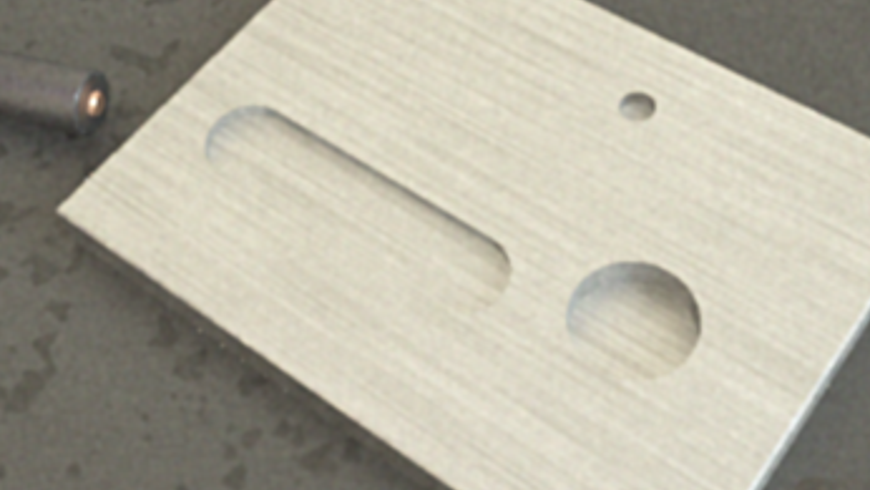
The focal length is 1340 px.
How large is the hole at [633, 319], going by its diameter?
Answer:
24 millimeters.
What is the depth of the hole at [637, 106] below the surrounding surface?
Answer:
4 millimeters.
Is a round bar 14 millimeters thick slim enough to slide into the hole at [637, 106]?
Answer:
No.
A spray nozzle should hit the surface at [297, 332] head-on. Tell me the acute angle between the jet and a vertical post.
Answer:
0 deg.
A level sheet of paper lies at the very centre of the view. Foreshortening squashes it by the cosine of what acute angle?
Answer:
31 deg.
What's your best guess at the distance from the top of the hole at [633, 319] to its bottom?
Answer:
7 millimeters.
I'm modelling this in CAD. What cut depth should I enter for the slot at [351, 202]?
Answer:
3 millimeters.
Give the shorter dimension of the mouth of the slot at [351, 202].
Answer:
18 millimeters.
